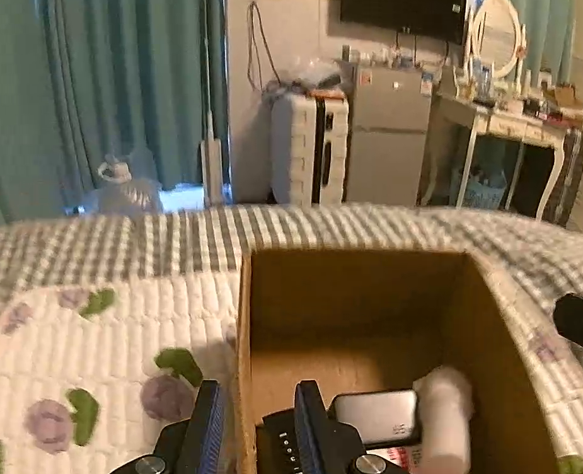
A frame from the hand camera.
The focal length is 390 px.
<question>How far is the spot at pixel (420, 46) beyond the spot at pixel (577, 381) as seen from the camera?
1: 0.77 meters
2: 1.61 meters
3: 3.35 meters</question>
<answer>2</answer>
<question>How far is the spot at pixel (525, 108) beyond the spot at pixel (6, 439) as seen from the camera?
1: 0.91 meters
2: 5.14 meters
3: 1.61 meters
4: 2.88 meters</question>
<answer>3</answer>
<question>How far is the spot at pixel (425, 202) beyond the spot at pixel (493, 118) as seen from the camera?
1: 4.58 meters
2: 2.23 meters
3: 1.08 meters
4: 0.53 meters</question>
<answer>4</answer>
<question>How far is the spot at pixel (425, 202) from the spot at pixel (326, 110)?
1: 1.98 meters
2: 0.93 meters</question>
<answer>2</answer>
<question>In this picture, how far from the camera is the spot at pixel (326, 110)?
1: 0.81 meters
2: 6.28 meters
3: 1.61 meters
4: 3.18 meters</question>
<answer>3</answer>
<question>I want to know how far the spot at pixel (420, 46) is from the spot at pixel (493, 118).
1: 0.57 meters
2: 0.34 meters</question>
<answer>1</answer>
